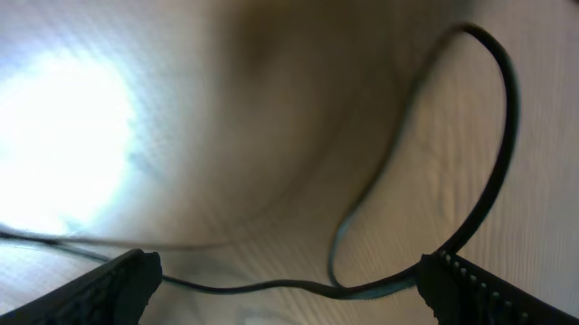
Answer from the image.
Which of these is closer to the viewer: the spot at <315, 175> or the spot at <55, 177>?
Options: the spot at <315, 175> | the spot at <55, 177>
the spot at <55, 177>

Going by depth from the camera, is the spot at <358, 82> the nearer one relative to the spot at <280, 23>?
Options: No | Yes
No

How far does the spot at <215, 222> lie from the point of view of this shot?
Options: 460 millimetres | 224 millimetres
224 millimetres

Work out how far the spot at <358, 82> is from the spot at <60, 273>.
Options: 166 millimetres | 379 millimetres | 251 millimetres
251 millimetres

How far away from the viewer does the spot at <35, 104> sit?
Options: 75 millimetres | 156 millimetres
156 millimetres

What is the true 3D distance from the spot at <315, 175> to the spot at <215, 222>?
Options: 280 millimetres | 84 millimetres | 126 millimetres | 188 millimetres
84 millimetres

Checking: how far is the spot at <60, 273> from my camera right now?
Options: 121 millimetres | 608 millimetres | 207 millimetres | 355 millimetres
207 millimetres

